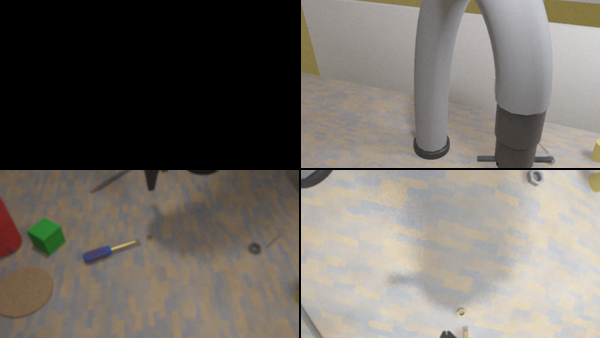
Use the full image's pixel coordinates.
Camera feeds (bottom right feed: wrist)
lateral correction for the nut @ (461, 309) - Right.
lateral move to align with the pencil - 17.4 centimeters left.
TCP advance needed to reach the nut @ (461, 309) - 8.4 centimeters.
